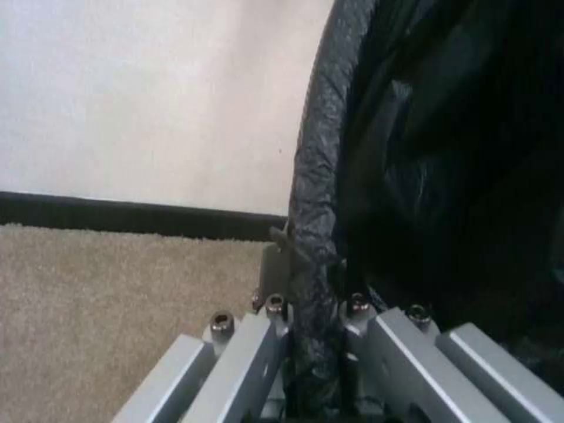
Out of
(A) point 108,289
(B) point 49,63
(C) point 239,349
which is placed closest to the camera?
(C) point 239,349

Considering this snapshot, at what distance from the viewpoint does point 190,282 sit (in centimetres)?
51.0

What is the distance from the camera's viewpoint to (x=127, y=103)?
42.8 centimetres

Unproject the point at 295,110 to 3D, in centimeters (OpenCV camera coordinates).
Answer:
(2.4, -13.2, 48.3)

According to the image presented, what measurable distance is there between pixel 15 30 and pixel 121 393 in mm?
373

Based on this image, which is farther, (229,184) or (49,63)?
(229,184)

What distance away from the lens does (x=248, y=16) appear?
1.294 ft

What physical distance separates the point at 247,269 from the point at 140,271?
7.51 inches

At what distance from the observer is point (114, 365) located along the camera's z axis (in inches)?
15.83

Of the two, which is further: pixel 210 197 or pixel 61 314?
pixel 210 197

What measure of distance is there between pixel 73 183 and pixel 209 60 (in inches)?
11.10

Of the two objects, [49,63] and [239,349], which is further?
[49,63]

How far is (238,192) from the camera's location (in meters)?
0.56

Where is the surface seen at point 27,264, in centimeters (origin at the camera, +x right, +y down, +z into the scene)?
(-40.3, 5.9, 45.0)

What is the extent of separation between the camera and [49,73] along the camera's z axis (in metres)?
0.39

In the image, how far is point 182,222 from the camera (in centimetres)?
55.0

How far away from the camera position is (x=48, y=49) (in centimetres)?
37.0

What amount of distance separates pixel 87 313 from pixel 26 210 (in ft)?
0.60

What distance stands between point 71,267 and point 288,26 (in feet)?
1.47

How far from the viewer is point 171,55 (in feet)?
1.33

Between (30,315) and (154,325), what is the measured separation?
17.0 centimetres

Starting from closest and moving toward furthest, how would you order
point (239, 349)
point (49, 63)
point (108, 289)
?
point (239, 349) < point (49, 63) < point (108, 289)

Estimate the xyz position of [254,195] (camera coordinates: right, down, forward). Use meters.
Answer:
(-0.053, -0.027, 0.566)
